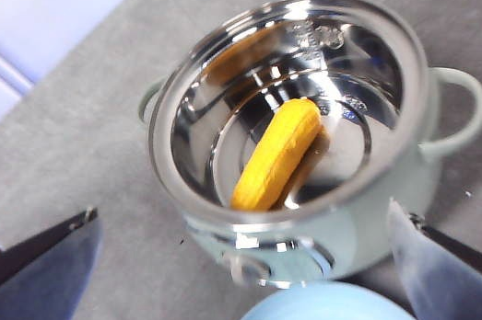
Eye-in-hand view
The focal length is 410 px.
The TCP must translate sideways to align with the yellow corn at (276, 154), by 26 mm to the right.
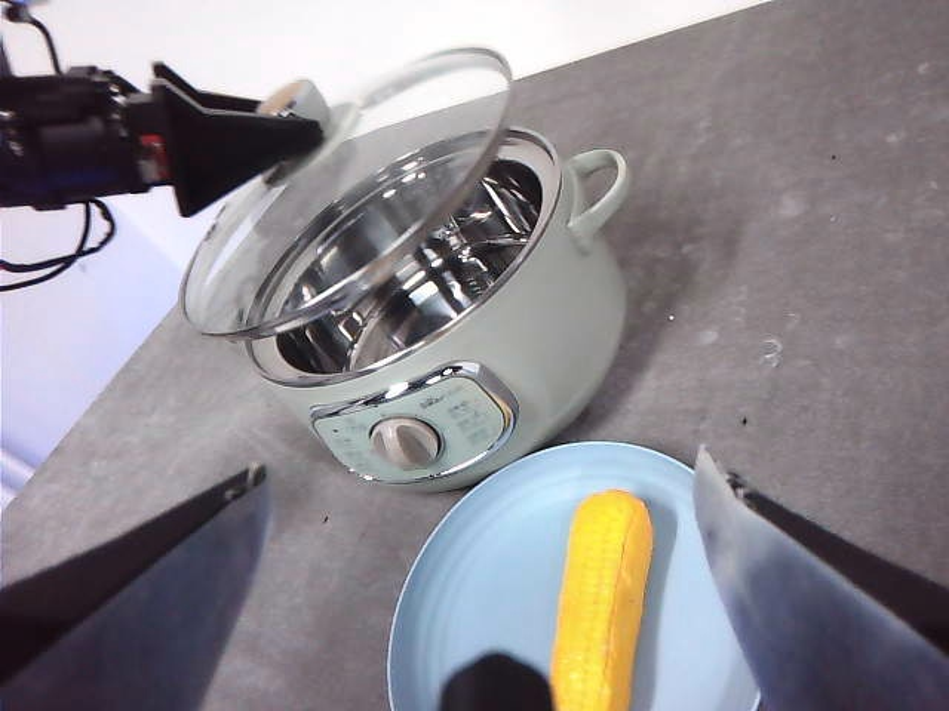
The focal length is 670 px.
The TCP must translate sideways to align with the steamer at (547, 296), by 35 mm to the right.
